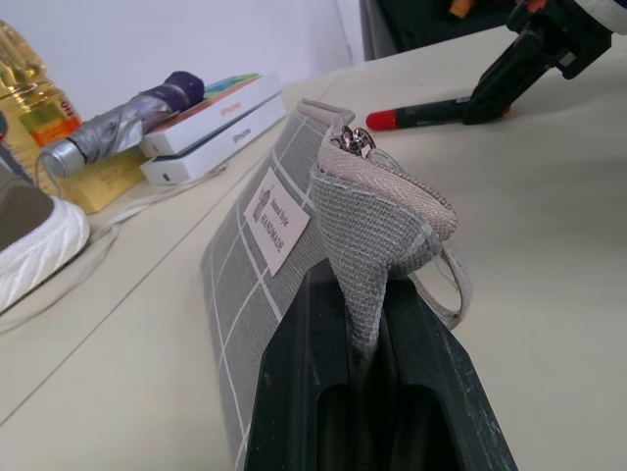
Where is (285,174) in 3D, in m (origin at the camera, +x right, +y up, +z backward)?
(-0.011, 0.026, -0.162)

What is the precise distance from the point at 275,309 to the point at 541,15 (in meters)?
0.255

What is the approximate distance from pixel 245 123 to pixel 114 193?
0.181 m

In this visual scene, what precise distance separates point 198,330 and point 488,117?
26.2cm

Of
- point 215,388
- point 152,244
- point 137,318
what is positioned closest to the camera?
point 215,388

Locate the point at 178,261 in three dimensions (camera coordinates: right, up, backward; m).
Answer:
(-0.101, -0.018, -0.292)

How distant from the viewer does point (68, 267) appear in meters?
0.350

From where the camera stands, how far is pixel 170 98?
0.495m

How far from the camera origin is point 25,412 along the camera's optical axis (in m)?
0.208

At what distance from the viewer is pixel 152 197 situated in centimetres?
42.3

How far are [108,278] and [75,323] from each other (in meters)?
0.049

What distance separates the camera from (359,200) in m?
0.065

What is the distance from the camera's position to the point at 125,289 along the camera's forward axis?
0.930ft

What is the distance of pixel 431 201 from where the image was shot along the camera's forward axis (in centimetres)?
6.6

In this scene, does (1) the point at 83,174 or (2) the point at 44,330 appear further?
(1) the point at 83,174

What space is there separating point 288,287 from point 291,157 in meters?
0.057

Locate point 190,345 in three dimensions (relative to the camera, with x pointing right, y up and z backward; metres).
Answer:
(-0.064, -0.057, -0.203)

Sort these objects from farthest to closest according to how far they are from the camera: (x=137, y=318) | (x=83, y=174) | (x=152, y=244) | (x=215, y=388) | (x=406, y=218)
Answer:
(x=83, y=174) → (x=152, y=244) → (x=137, y=318) → (x=215, y=388) → (x=406, y=218)

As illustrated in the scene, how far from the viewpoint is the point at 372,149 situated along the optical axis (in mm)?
90

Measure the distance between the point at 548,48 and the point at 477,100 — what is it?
0.055 meters

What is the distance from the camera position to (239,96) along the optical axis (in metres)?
0.475

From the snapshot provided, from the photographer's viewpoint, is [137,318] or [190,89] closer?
[137,318]
